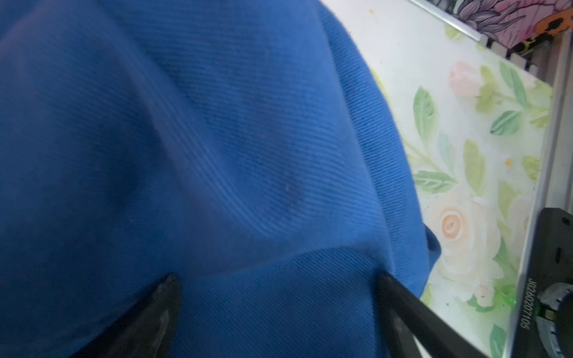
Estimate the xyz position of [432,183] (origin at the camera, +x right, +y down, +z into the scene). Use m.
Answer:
(0.153, 0.010, 0.201)

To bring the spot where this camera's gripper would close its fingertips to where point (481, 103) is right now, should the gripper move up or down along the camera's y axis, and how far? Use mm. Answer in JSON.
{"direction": "up", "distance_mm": 122}

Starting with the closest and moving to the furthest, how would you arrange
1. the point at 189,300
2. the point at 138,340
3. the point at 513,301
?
the point at 138,340 < the point at 189,300 < the point at 513,301

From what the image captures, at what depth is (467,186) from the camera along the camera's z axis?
20.7 cm

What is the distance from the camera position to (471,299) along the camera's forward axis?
192mm

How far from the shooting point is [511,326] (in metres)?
0.194

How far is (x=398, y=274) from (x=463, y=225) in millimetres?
158

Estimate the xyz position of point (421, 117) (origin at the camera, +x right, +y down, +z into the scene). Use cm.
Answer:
(14.7, -5.4, 20.9)

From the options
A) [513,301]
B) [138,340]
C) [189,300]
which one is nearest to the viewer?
[138,340]

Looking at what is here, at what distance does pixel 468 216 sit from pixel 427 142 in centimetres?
8.1

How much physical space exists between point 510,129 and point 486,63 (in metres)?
0.075

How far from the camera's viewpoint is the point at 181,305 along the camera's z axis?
3.50 inches

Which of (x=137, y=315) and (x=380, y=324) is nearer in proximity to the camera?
(x=137, y=315)

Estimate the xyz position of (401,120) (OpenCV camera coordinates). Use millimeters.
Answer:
(124, -50, 205)

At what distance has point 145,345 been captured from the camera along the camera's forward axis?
0.074 meters

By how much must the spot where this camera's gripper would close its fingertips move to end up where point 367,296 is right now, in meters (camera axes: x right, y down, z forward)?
(0.040, 0.000, -0.005)

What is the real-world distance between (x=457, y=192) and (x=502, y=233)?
6.1 cm

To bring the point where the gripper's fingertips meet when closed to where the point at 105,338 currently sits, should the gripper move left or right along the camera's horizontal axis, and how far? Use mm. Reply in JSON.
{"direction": "left", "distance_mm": 51}

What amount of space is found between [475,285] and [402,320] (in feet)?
0.619

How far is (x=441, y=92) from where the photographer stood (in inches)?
8.52

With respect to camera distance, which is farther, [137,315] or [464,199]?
[464,199]

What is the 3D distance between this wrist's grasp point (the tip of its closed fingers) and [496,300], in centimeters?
24.4

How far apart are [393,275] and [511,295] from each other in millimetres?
216

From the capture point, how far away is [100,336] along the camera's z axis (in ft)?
0.199

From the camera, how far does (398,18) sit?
8.67 inches

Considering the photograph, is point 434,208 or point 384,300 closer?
point 384,300

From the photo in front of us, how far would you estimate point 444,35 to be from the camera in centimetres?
22.6
